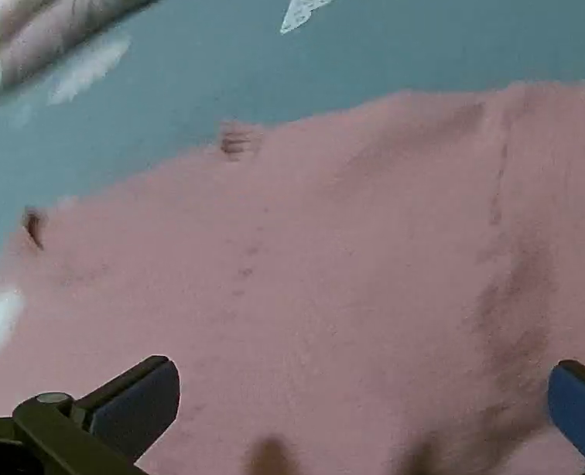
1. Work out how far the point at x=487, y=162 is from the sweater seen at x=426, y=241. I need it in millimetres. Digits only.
41
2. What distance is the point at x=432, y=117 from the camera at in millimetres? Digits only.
239
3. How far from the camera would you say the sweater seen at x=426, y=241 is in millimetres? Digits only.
195
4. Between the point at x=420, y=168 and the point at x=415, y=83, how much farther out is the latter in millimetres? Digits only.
60
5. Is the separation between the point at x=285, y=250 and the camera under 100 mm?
No
